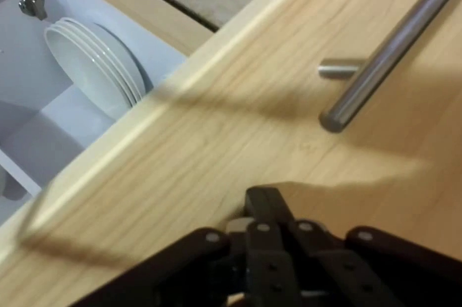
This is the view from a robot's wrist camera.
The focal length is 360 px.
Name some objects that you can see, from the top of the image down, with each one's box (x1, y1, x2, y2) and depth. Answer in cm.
- white bowl: [62, 17, 146, 98]; 62.7 cm
- white bowl: [53, 21, 138, 106]; 60.8 cm
- white bowl: [44, 25, 131, 120]; 70.0 cm

